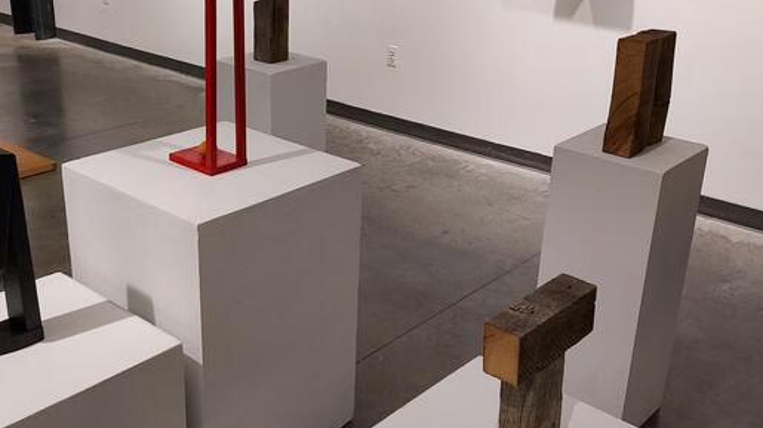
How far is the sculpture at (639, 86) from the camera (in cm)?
216.4
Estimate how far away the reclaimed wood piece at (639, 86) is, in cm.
216.4
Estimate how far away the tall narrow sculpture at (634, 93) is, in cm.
216.4
